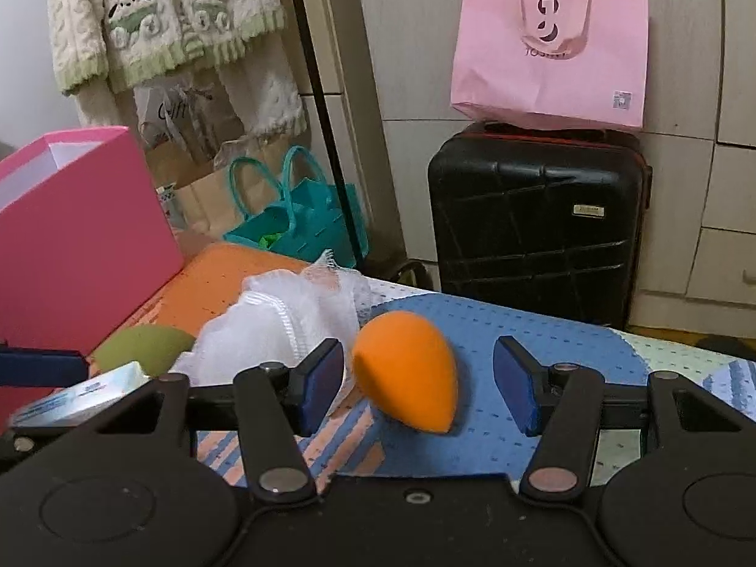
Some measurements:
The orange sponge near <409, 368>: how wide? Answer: Approximately 1.8 in.
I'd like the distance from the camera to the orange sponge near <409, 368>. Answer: Approximately 6.6 in.
